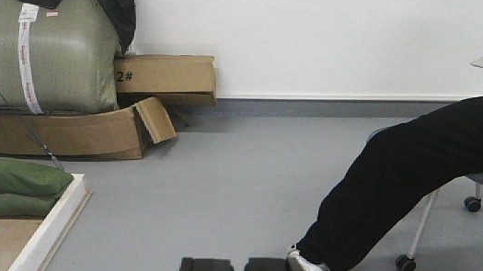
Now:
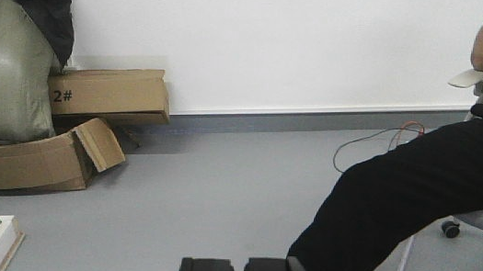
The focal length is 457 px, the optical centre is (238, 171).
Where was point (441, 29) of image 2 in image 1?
[475, 23]
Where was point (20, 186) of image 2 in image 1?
[87, 153]
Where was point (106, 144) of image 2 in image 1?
[160, 120]
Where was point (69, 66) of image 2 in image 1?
[129, 51]
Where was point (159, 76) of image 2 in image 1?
[209, 61]
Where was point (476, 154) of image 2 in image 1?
out of view
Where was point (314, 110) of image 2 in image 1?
[350, 97]
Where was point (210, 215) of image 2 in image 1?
[251, 184]
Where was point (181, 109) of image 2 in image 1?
[227, 93]
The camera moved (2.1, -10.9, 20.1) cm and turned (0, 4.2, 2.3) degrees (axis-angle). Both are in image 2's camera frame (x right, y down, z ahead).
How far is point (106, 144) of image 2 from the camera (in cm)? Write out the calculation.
Match in image 1: (160, 120)
Lens distortion: small
Without the rotation = (160, 120) rotated by (0, -4.2, -2.3) degrees = (123, 123)
Disparity in y = 123 - 144 = -21 px
Pixels from centre = 123 - 171 = -48 px
Depth = (focal length * move down - pixels from centre * move ahead) / disparity = (457 * (-10.9) - (-48) * 20.1) / (-21) = (-4981.3 - (-964.8)) / (-21) = -4016.5 / (-21) = 191.3 cm
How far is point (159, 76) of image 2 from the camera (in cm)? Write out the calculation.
Match in image 1: (209, 61)
Lens distortion: small
Without the rotation = (209, 61) rotated by (0, -4.2, -2.3) degrees = (171, 62)
Disparity in y = 62 - 76 = -14 px
Pixels from centre = 62 - 171 = -109 px
Depth = (focal length * move down - pixels from centre * move ahead) / disparity = (457 * (-10.9) - (-109) * 20.1) / (-14) = (-4981.3 - (-2190.9)) / (-14) = -2790.4 / (-14) = 199.3 cm
